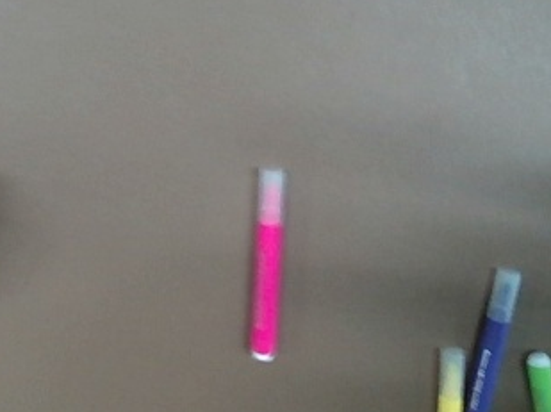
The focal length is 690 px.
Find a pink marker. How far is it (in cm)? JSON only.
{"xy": [270, 222], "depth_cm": 45.3}
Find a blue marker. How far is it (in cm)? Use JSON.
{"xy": [507, 279], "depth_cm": 47.1}
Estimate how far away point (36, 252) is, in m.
0.460
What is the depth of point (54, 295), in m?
0.467
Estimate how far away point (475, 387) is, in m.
0.486
